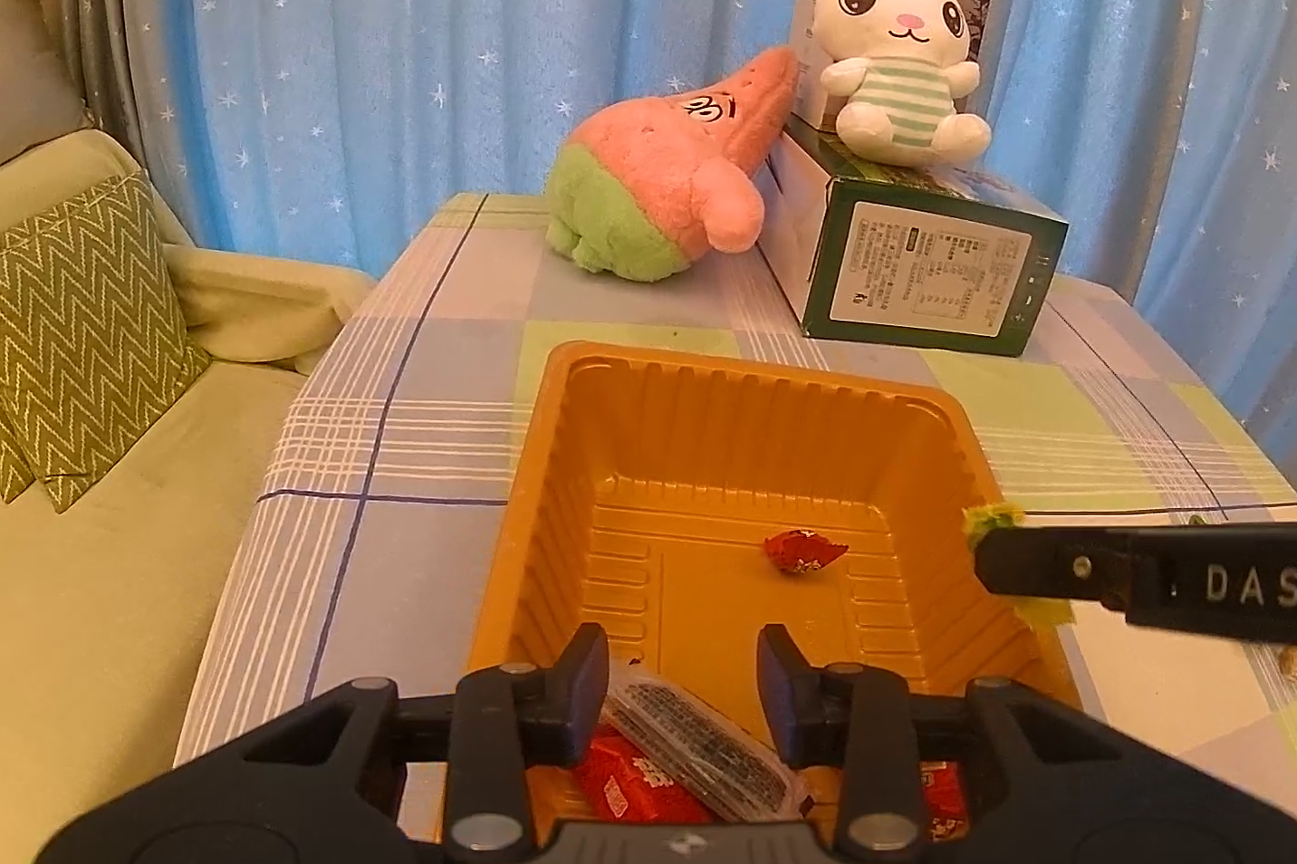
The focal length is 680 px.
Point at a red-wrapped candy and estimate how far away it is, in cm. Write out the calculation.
Location: (796, 552)
Endpoints: (767, 556), (838, 544)
Size in pixels = √((838 - 767)² + (556 - 544)²) = 72 px
Actual size ≈ 3.4 cm
Distance from the camera = focal length · actual size / size in pixels = 680 · 3.4 / 72 = 32.1 cm
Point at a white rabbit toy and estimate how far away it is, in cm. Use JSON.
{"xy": [892, 30], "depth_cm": 38.7}
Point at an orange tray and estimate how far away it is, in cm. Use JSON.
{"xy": [660, 467], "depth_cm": 35.6}
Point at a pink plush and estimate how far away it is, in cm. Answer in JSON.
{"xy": [650, 185], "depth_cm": 46.3}
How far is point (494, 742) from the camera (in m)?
0.077
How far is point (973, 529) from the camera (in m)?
0.192
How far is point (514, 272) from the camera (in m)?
0.515
